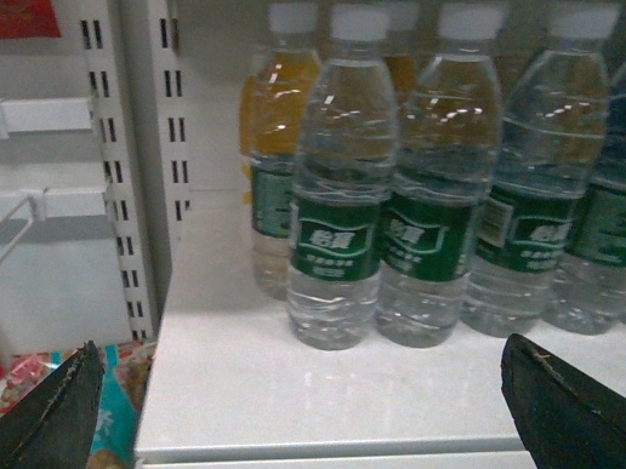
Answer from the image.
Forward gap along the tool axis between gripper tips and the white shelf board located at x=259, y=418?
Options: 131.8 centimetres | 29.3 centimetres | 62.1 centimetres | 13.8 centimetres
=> 13.8 centimetres
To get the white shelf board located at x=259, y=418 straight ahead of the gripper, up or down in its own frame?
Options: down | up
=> down
